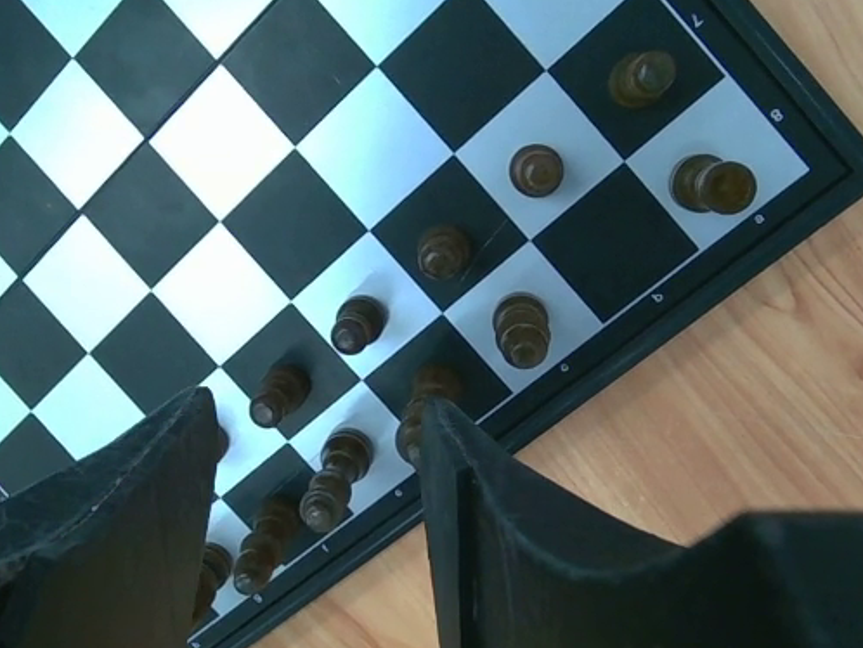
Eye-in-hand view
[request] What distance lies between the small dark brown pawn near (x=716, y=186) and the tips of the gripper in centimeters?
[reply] It's 11.9 cm.
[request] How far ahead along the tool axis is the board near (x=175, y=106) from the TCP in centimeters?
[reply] 12.6 cm forward.
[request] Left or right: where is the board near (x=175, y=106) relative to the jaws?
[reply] I'm going with left.
